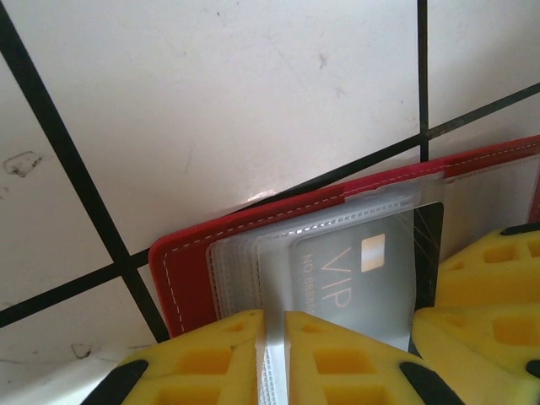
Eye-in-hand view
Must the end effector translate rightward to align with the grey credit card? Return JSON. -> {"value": true}
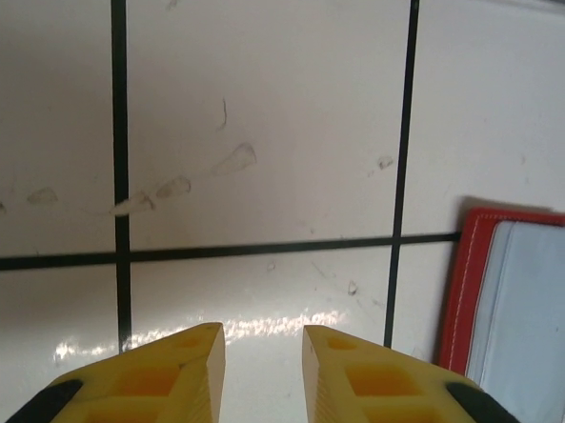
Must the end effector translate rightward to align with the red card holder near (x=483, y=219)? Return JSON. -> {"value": true}
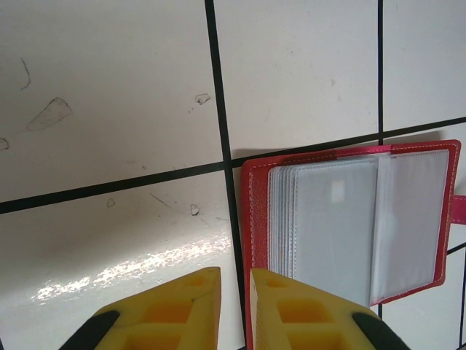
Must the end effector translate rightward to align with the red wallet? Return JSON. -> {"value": true}
